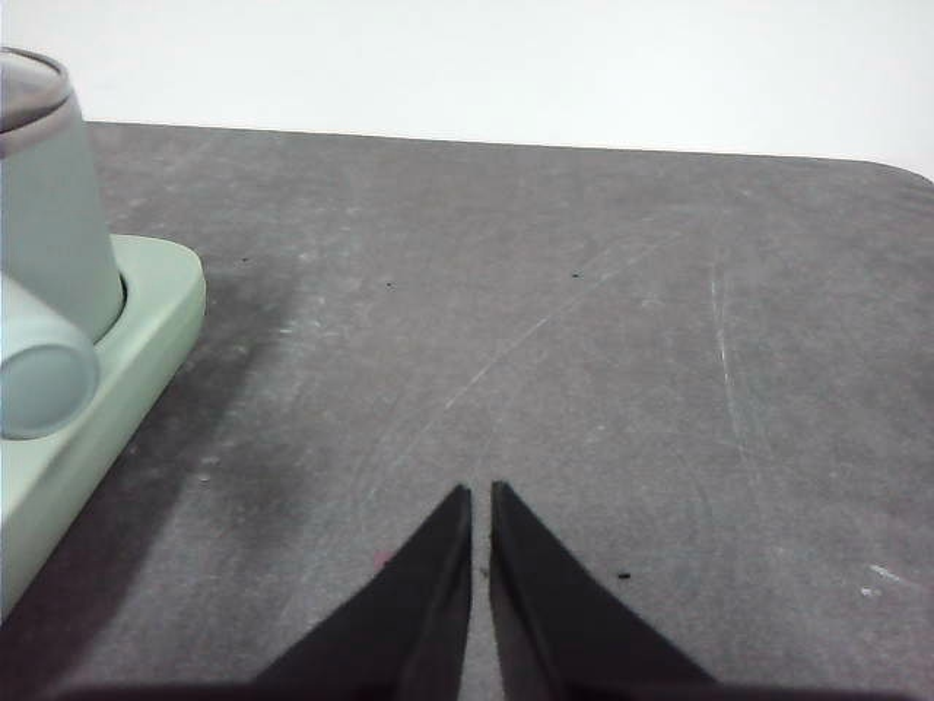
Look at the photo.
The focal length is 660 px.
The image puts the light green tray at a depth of 21 cm.
